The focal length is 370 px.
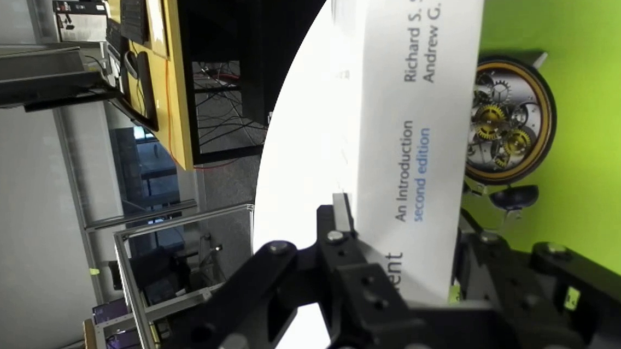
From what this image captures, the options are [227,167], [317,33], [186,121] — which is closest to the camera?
[317,33]

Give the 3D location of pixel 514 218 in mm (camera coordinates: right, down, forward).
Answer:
(105, 22, 191)

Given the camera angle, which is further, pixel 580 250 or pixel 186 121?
pixel 186 121

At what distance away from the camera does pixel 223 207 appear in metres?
2.59

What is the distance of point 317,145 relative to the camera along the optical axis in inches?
17.31

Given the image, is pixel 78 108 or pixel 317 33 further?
pixel 78 108

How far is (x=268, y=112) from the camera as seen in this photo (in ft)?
4.03

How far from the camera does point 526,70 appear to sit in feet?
0.57

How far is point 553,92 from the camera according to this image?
0.17 meters

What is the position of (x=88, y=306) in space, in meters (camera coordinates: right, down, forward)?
(-2.217, 1.322, 3.781)

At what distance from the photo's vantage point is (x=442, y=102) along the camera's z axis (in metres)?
0.12

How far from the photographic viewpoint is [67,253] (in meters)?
3.60

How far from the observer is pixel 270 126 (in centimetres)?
53.8

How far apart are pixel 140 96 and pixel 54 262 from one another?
301.6cm

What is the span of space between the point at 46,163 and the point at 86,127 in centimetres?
45.2

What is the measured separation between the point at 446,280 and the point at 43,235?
4.21m

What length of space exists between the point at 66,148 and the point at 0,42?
95.3 cm

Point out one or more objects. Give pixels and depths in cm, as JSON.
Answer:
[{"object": "green cover", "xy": [589, 140], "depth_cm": 15.8}, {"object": "white book", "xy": [409, 140], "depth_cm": 12.0}]
